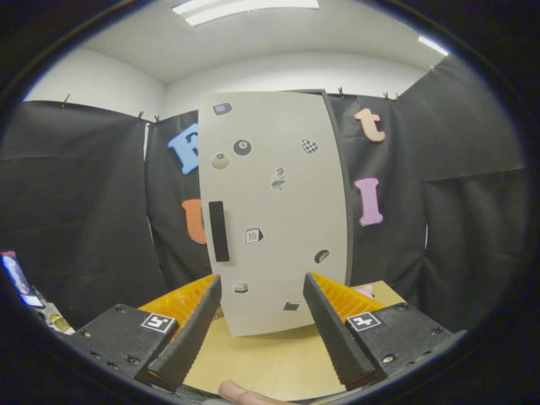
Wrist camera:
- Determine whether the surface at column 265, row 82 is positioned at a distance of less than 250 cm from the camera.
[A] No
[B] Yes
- B
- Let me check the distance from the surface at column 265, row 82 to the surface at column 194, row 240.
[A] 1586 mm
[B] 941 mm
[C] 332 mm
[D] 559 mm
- A
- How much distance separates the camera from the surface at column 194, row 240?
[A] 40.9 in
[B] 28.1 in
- A
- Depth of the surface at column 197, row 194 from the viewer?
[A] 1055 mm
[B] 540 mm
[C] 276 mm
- A
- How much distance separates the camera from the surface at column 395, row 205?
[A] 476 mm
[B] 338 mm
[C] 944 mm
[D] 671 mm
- C
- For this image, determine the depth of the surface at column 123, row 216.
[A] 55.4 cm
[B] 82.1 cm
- B
